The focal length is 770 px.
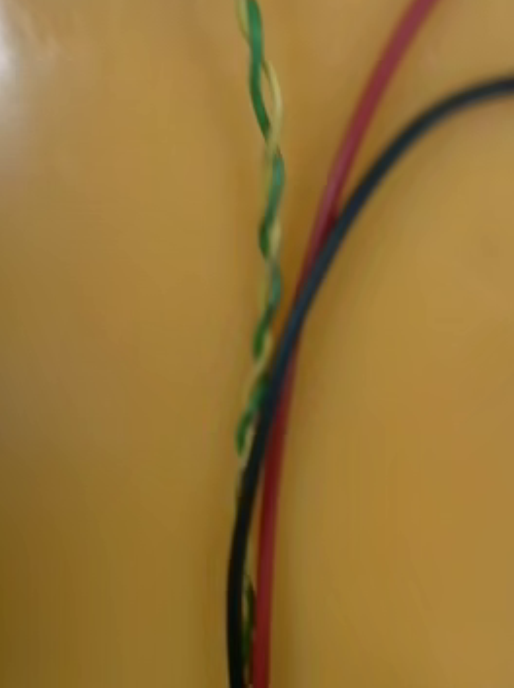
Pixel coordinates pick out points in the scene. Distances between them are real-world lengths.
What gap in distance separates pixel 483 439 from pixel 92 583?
50 mm

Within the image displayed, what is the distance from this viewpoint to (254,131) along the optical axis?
83mm

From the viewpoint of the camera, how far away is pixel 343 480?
0.09 metres

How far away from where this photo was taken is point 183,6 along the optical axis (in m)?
0.08

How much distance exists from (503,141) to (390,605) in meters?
0.05

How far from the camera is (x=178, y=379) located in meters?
0.09

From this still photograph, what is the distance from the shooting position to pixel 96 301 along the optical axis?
0.287ft

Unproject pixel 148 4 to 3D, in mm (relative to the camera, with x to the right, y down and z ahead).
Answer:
(-11, -34, 82)

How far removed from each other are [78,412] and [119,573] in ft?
0.07

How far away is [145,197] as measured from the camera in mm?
85

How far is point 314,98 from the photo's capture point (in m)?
0.08

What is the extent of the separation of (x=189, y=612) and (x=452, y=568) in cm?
3.3

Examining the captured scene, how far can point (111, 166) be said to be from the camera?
0.278 feet

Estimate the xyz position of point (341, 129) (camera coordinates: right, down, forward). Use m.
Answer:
(0.009, -0.022, 0.083)

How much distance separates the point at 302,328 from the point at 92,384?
0.03m

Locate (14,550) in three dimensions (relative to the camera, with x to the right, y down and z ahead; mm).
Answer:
(-30, 25, 93)

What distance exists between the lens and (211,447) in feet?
0.29
